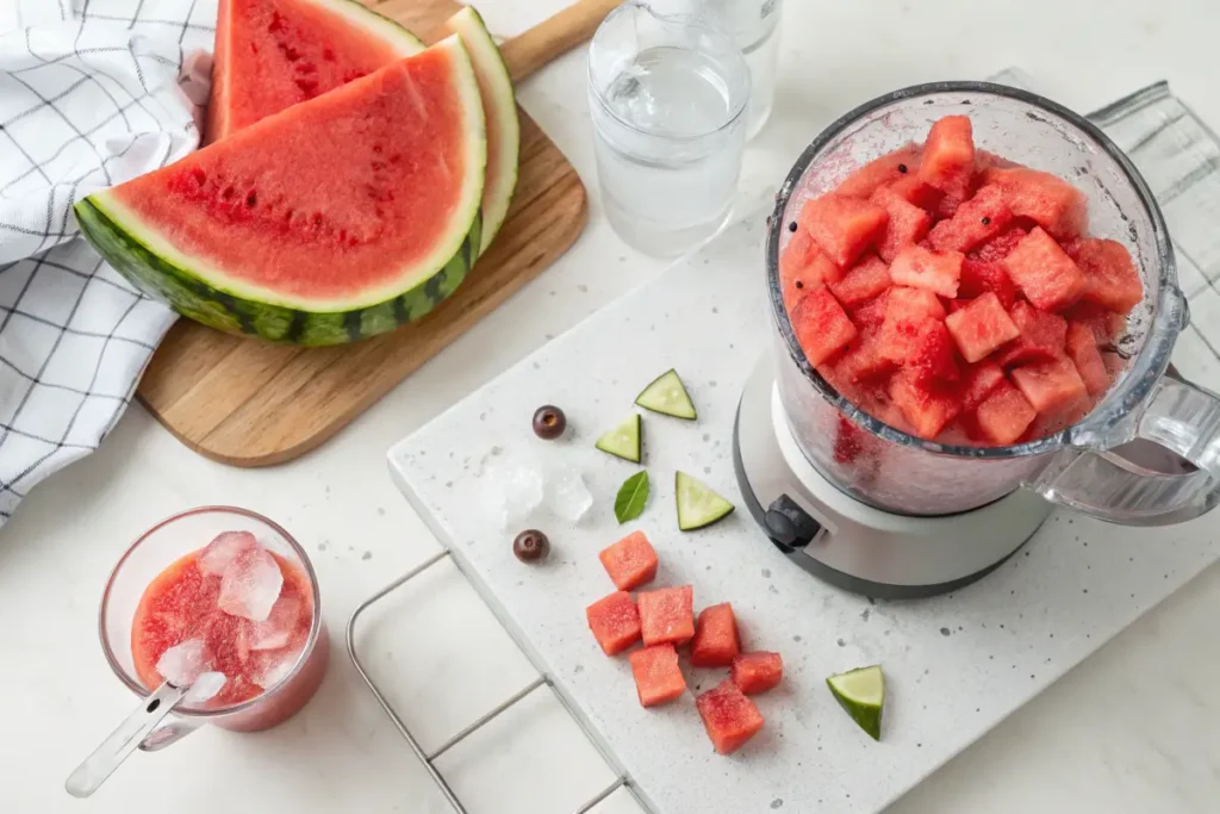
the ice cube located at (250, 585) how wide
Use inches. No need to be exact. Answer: 1 inch
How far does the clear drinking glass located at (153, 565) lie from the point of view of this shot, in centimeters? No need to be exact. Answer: 84 centimeters
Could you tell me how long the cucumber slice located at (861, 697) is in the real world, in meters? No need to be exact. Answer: 0.03 meters
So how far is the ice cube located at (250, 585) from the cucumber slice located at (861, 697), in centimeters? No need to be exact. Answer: 28 centimeters
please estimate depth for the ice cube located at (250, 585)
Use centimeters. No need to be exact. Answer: 81 centimeters
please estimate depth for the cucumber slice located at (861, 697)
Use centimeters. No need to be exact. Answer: 80 centimeters
